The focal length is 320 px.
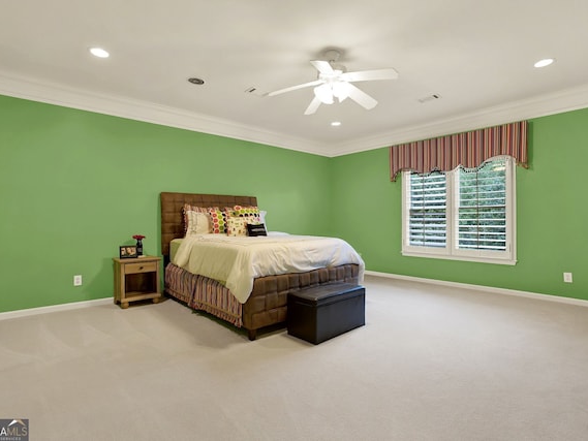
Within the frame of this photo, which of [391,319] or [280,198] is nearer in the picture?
[391,319]

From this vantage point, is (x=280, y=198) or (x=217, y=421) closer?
(x=217, y=421)

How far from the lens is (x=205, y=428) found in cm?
168

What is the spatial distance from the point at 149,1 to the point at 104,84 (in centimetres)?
181

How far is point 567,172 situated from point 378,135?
2.84 metres

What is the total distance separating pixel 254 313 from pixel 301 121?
11.1 ft

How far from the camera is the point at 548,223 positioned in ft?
13.8

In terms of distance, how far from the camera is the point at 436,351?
8.63 feet

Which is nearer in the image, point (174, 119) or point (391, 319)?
point (391, 319)

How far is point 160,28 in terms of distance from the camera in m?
2.64

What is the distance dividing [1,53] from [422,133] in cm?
544

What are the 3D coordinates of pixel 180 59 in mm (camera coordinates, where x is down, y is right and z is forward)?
(-1573, -1109, 3155)

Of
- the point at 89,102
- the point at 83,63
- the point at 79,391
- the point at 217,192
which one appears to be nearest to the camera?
the point at 79,391

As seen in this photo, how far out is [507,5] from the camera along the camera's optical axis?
93.1 inches

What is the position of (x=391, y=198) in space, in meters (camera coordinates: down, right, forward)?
(-0.39, 1.77, 5.88)

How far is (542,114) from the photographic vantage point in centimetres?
422

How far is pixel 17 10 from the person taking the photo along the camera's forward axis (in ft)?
7.91

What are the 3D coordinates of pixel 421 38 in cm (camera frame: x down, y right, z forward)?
(-156, 109, 278)

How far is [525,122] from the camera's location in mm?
4309

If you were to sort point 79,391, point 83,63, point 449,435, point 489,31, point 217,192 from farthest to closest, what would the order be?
point 217,192, point 83,63, point 489,31, point 79,391, point 449,435

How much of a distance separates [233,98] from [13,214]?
2801 millimetres

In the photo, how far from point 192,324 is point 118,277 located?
1392 mm

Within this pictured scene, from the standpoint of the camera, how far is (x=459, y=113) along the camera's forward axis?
4.76 metres
